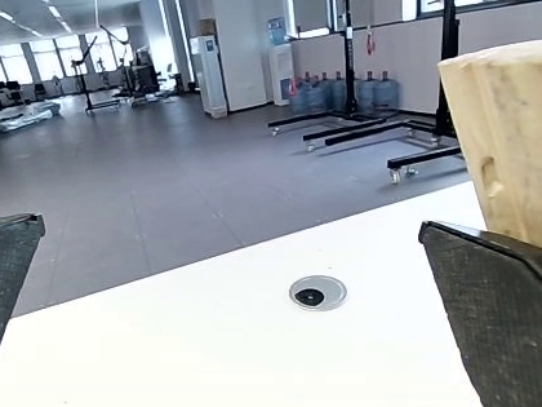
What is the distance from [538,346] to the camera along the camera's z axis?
0.212 ft

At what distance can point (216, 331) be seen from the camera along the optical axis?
1.221 feet

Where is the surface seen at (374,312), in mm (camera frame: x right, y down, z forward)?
(95, 100, 374)

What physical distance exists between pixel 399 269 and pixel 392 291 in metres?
0.038

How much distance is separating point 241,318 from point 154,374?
9.5cm

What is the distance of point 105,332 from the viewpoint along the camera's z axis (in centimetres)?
38.9

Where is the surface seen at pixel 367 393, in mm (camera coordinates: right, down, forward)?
(69, 138, 295)

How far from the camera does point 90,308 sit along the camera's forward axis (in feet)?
1.409

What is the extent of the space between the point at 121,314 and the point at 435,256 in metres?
0.387

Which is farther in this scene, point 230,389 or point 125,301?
point 125,301

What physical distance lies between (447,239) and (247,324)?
1.021ft

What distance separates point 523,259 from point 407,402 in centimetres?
25.7

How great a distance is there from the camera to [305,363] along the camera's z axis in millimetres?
326

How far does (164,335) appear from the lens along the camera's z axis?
1.233ft

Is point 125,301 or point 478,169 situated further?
point 125,301

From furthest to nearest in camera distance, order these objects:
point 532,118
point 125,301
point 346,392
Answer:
point 125,301, point 346,392, point 532,118

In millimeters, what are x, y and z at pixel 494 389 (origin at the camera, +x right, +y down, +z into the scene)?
(41, 34, 77)

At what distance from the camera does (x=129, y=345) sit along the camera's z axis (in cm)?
36.7

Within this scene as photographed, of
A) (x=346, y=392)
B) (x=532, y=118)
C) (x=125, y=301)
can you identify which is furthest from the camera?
(x=125, y=301)

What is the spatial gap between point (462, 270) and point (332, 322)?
0.298 metres

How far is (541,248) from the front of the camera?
0.239ft

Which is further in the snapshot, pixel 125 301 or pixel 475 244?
pixel 125 301

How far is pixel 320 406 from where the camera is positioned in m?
0.288
